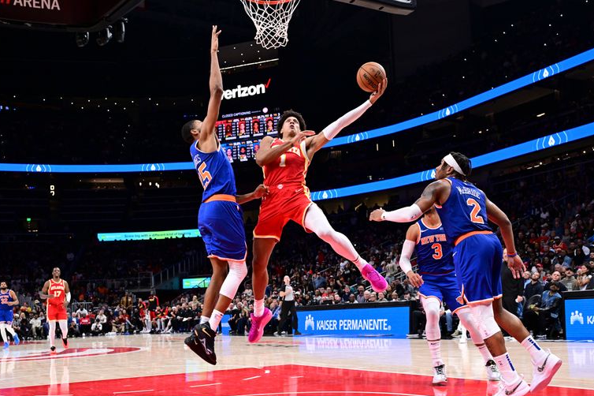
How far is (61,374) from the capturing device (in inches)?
338

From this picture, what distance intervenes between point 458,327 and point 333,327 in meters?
4.48

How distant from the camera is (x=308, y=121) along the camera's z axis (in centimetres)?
3499

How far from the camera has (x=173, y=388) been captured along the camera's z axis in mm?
6606

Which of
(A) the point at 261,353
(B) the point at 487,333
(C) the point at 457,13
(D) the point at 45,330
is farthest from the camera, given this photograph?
(C) the point at 457,13

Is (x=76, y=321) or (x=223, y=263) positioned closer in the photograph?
(x=223, y=263)

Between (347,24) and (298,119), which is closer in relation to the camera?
(298,119)

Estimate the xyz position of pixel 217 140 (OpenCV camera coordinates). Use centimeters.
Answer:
(-76, -55, 632)

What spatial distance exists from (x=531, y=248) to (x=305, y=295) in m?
7.15

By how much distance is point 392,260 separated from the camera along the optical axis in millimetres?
23862

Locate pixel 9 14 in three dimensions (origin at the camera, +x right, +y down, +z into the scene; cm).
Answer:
(-220, -140, 501)

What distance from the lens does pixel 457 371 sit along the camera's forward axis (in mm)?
7607

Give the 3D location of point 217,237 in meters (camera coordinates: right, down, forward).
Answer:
(-0.71, 0.35, 5.86)

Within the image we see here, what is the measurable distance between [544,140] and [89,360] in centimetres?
1882

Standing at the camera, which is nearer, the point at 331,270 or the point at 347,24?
the point at 331,270

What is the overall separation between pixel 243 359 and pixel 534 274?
6812 mm

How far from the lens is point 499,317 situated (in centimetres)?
570

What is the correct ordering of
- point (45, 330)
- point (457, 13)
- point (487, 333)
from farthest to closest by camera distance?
1. point (457, 13)
2. point (45, 330)
3. point (487, 333)

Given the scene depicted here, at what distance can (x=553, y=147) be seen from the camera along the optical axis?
2495cm

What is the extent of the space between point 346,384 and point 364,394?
78 centimetres

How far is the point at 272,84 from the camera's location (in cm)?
3385

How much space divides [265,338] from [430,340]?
37.0 ft

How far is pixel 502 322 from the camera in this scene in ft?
18.7
